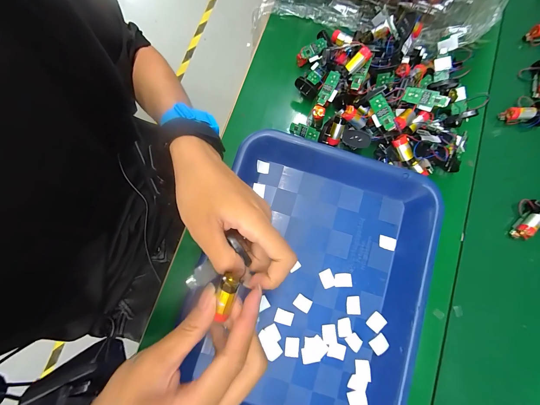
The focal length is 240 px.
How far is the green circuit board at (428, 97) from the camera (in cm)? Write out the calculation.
Edges: (404, 93), (449, 102)
True size ≈ 5.0 cm
Apparent size = √((449 - 404)² + (102 - 93)²) = 46 px
Distance = focal length · true size / apparent size = 240 · 5.0 / 46 = 26.1 cm
